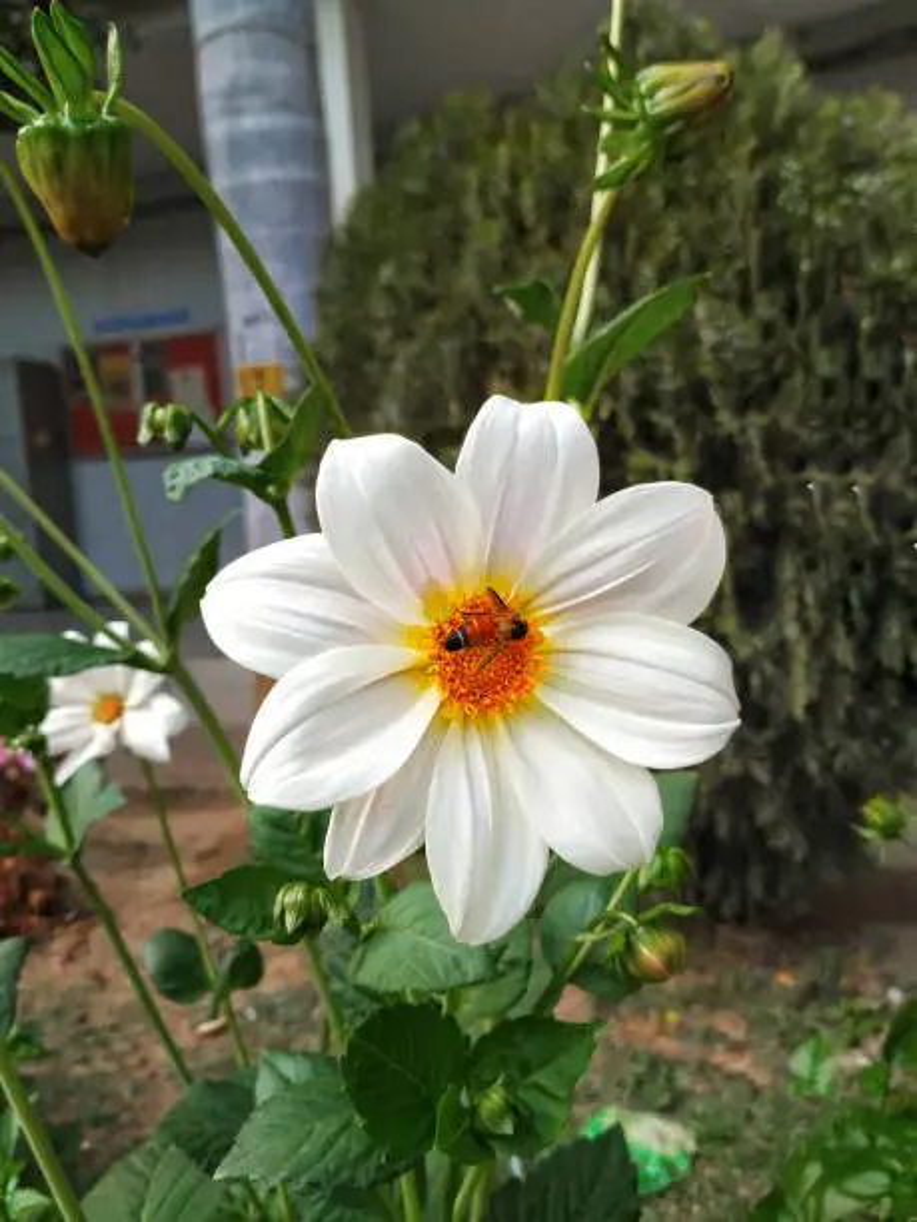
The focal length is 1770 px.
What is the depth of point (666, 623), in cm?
30.8
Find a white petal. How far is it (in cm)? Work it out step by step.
Pixel: (480, 839)
Opposite edges: (466, 723), (492, 941)
Apparent span = √((492 − 466)² + (941 − 723)²) = 220 px
Physical span ≈ 3.8 cm
Distance = focal length × physical span / apparent span = 1770 × 3.8 / 220 = 30.6 cm
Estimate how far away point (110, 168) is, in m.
0.320
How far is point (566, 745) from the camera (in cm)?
31.8
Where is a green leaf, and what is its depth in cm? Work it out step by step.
Pixel: (304, 1141)
Opposite edges: (232, 1147), (370, 1139)
Apparent span = √((370 − 232)² + (1147 − 1139)²) = 138 px
Physical span ≈ 2.8 cm
Distance = focal length × physical span / apparent span = 1770 × 2.8 / 138 = 35.9 cm
